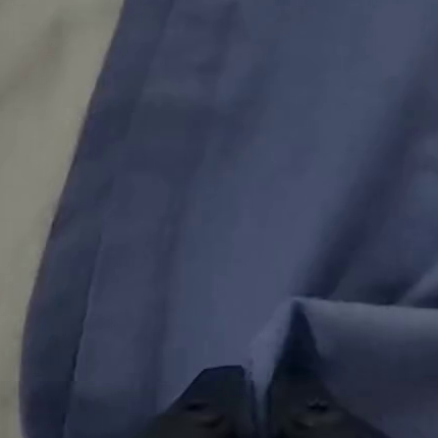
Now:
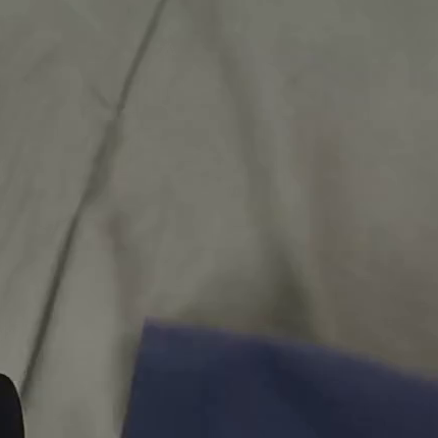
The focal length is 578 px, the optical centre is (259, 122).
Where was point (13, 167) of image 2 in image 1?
out of view
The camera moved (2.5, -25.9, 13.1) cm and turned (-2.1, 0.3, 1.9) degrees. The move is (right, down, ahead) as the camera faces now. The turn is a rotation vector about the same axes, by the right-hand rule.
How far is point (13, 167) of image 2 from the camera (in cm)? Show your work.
Match in image 1: out of view, so can't triangulate
Depth ≈ 16.2 cm
